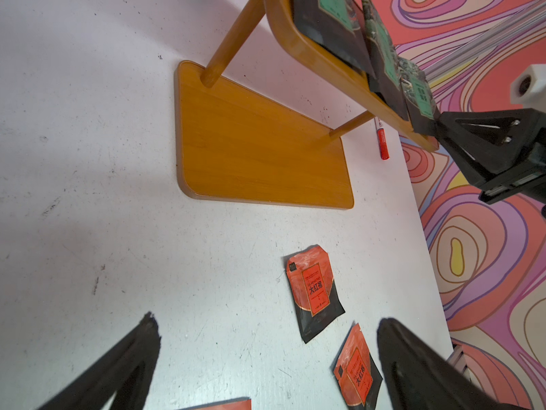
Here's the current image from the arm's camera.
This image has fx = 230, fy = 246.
pixel (x=418, y=329) distance to camera:
459 millimetres.
estimated depth of pixel (x=120, y=30):
199 millimetres.
pixel (x=112, y=244)/pixel (x=244, y=35) farther from lens:
Pixel (x=244, y=35).
d(pixel (x=262, y=360), pixel (x=418, y=329)):
394 millimetres.
camera-to-pixel (x=188, y=283) distance:
187 millimetres.
